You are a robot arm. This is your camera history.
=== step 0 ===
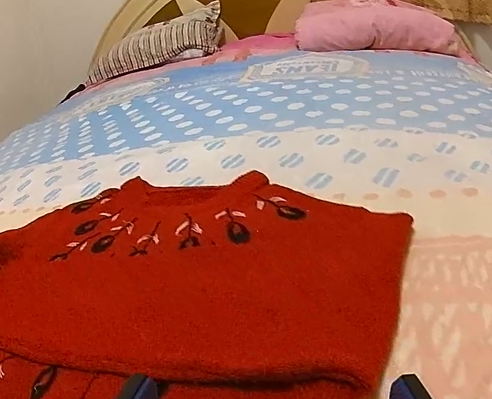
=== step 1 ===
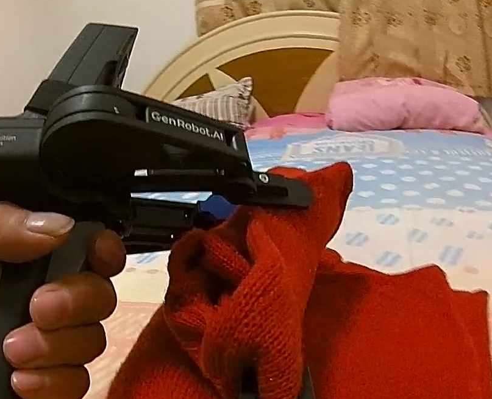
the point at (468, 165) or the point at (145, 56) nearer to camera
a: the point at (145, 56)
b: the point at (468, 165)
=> b: the point at (468, 165)
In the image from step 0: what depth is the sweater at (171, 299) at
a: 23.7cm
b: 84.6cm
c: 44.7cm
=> a: 23.7cm
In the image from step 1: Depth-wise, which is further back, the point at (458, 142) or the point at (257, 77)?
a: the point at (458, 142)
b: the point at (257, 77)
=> b: the point at (257, 77)
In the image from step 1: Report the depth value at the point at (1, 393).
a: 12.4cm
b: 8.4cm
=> b: 8.4cm
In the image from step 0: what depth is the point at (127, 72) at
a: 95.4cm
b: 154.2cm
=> b: 154.2cm
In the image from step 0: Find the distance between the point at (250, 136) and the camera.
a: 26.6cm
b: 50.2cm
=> b: 50.2cm
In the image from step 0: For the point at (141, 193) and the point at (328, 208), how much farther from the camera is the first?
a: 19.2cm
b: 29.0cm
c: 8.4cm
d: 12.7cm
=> c: 8.4cm
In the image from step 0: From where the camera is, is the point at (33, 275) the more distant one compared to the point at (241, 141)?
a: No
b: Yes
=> a: No
